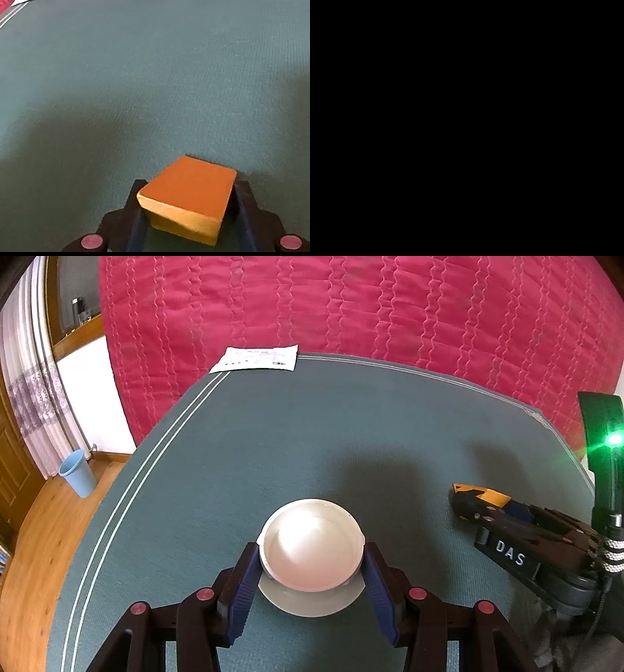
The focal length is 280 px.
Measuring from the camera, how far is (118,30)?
0.248 m

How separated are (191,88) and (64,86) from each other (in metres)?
0.098

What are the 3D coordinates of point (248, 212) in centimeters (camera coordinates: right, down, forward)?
(3.3, 3.1, 9.4)

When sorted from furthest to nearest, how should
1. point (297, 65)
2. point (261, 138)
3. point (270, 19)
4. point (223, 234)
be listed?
1. point (270, 19)
2. point (297, 65)
3. point (261, 138)
4. point (223, 234)

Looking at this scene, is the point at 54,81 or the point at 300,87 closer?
the point at 300,87

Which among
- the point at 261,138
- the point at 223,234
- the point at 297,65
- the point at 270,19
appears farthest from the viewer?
the point at 270,19

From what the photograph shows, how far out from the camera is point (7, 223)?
14.5cm

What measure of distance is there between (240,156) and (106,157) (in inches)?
2.91

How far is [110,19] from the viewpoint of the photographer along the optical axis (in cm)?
26.6

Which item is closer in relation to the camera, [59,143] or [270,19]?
[59,143]

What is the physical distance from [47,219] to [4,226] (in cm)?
3.2

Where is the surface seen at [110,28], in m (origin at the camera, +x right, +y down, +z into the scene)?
(-0.043, -0.090, 0.253)

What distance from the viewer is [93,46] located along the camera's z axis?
0.787 feet

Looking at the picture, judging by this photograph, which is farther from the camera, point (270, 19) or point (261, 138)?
point (270, 19)

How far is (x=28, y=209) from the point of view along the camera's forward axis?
149mm

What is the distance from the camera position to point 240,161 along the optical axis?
0.461 feet

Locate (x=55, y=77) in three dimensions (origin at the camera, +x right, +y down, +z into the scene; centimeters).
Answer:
(-8.3, -3.9, 22.3)

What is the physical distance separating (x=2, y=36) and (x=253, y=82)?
0.307m

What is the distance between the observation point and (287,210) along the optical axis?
0.118 meters

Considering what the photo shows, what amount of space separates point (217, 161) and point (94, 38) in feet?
0.550

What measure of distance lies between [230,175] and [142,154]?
5.4 cm

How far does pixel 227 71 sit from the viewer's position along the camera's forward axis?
0.184 meters

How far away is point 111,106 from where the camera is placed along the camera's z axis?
7.34 inches
